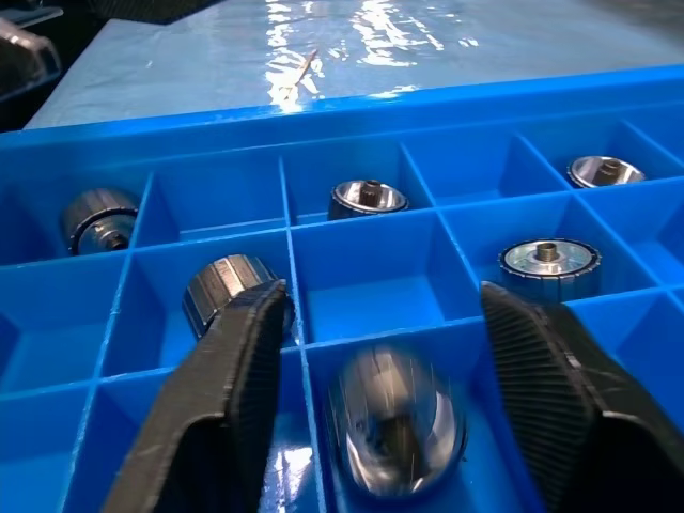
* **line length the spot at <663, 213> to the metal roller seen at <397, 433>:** 154mm
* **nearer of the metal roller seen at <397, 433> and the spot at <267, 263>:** The metal roller seen at <397, 433>
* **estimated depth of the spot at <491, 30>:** 417mm
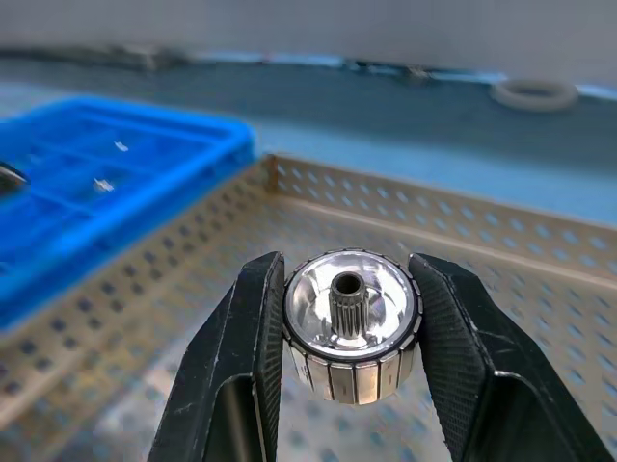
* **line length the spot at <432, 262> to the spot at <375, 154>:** 287mm
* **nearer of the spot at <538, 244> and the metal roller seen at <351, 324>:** The metal roller seen at <351, 324>
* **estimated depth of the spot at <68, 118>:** 381mm
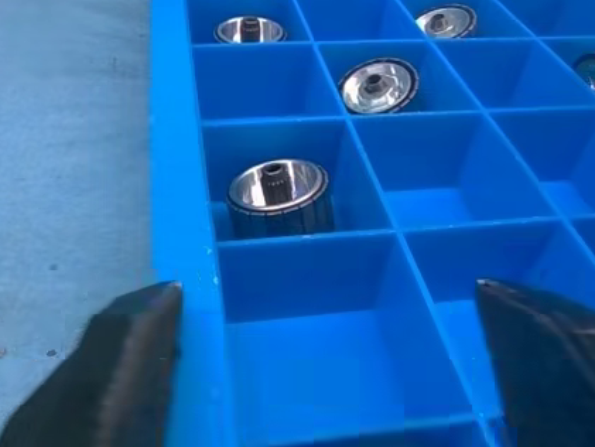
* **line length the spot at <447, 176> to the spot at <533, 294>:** 141mm
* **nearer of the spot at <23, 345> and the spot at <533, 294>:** The spot at <533, 294>
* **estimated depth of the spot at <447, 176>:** 221mm
